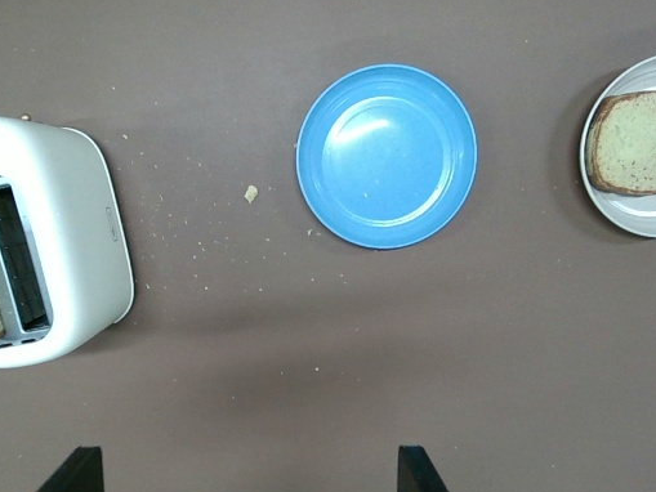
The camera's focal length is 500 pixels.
Question: I need the width of the blue plate.
Answer: About 0.198 metres, judging by the image.

Question: Would you say the blue plate or the toaster is farther from the camera?
Answer: My answer is the blue plate.

